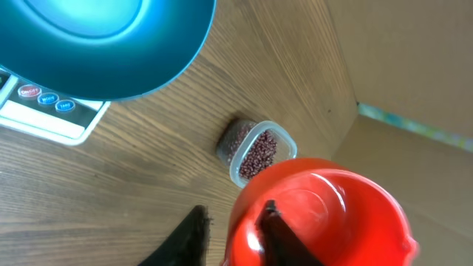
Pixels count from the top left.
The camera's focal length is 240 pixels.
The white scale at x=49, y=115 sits 8.9 in from the camera.
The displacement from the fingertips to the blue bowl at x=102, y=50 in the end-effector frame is 4.7 in left, 1.8 in up and 6.0 in forward.
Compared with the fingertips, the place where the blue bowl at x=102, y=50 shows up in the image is higher.
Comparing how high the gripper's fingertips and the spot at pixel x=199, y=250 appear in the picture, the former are higher.
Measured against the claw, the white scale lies left.
